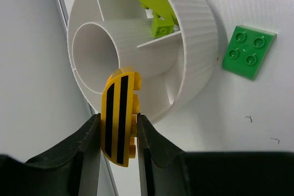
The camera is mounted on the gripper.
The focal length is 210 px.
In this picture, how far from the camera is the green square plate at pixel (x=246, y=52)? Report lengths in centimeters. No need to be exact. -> 19 cm.
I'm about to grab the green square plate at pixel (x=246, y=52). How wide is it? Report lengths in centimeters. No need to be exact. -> Around 3 cm, I'd say.
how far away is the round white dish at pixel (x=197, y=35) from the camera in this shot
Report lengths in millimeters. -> Its depth is about 163 mm.
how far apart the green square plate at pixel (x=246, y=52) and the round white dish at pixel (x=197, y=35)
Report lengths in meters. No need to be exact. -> Roughly 0.06 m in a straight line.
